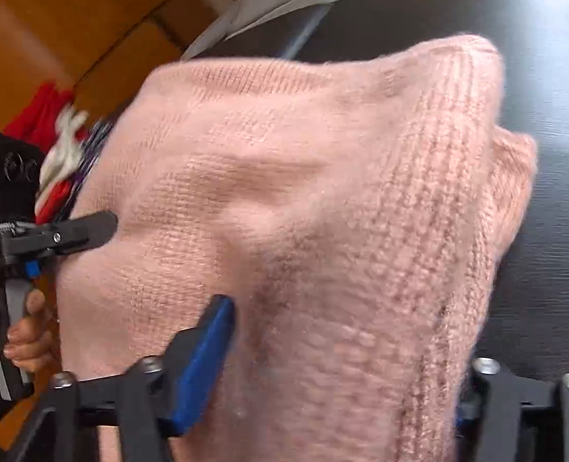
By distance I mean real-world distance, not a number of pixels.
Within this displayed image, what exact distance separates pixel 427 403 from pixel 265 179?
115 mm

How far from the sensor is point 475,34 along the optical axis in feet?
0.670

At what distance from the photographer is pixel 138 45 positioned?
1079 mm

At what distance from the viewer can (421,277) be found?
0.071 meters

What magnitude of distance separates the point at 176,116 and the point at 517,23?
29.1cm

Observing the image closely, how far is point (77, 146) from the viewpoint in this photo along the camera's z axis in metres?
0.528

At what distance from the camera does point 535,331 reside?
0.100 meters

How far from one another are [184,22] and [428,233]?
1.565 m

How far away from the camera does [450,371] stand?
0.069 m

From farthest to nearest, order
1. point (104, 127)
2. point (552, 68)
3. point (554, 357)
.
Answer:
point (104, 127) → point (552, 68) → point (554, 357)

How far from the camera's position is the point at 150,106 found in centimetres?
21.8

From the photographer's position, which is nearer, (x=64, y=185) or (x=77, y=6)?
(x=64, y=185)

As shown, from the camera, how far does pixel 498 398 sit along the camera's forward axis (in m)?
0.059

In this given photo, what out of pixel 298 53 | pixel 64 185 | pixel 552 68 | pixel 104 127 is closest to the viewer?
pixel 552 68

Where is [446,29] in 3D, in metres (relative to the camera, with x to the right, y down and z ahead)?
(0.144, -0.183, 0.227)

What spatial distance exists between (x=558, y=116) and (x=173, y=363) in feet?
0.736

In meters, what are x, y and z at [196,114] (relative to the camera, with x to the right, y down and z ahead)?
(-0.058, -0.075, 0.197)

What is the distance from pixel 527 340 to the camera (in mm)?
101

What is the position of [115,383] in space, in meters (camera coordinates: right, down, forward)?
(-0.048, 0.042, 0.075)

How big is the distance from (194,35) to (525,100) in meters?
1.487

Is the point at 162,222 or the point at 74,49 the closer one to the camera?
the point at 162,222

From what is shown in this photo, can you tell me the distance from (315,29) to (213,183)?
323mm

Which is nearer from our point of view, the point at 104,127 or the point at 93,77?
the point at 104,127
